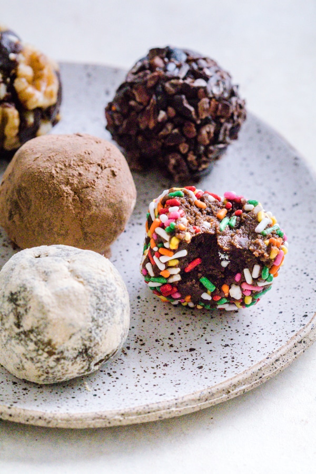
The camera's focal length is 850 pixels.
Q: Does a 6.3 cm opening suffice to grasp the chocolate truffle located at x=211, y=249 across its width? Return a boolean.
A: true
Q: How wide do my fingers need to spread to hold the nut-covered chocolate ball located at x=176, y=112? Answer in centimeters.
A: 3.4
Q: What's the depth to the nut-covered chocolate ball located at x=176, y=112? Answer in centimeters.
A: 21.4
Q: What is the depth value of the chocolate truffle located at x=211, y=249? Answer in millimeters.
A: 186
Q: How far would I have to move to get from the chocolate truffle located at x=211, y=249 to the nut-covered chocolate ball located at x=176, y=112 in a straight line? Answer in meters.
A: 0.044
